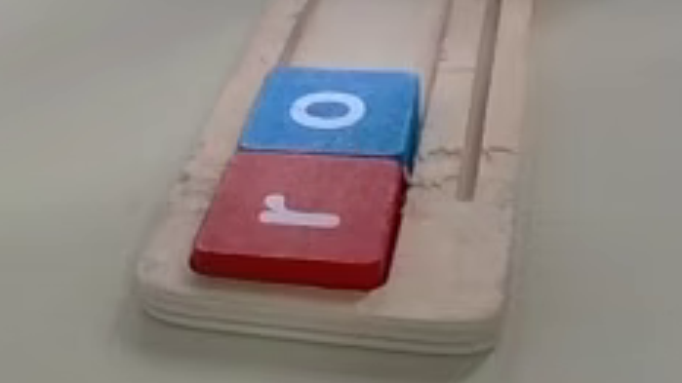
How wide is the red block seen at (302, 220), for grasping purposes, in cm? Close to 3.1 centimetres.
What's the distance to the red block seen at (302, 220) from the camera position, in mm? Around 188 millimetres.
